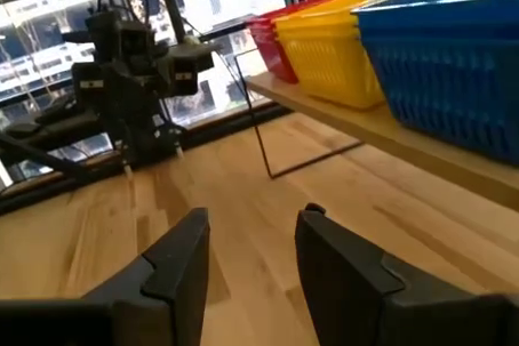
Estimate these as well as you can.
Question: How far left or right, up or down, and forward or back must the fingertips move to reach the red basket at pixel x=262, y=26, in inches? Format: JSON Positive means right and up and forward.
Answer: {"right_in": 1.4, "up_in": 2.0, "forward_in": 13.2}

Question: right shift needed to reach the yellow basket at pixel x=318, y=32? Format: JSON
Answer: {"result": true}

Question: To have my jaws aim straight at the yellow basket at pixel x=318, y=32, which way in my camera view: up or down? Format: JSON
Answer: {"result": "up"}

